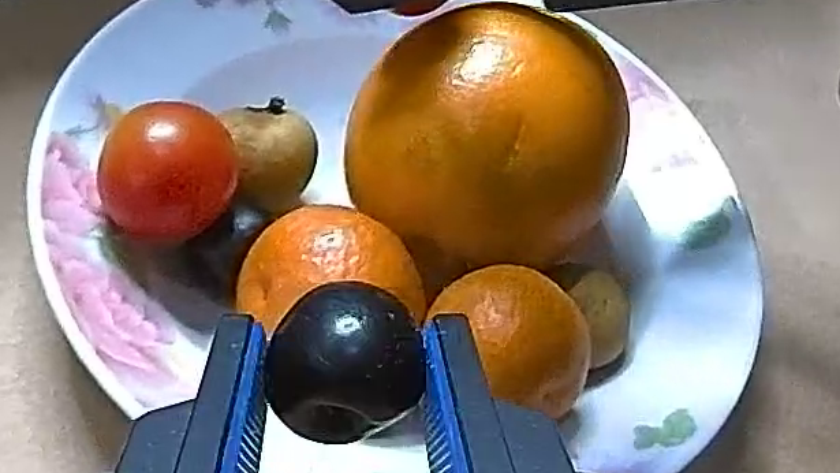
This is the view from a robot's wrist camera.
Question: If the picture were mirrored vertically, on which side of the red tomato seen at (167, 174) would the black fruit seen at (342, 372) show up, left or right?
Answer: right

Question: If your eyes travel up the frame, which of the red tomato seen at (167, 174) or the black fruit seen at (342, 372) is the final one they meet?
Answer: the red tomato

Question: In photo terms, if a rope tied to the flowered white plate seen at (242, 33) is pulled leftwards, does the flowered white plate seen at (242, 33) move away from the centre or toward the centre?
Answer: away from the centre

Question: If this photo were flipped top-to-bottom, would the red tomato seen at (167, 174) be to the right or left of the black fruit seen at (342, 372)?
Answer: left

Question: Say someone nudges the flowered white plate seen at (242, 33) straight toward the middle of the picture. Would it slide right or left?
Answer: right

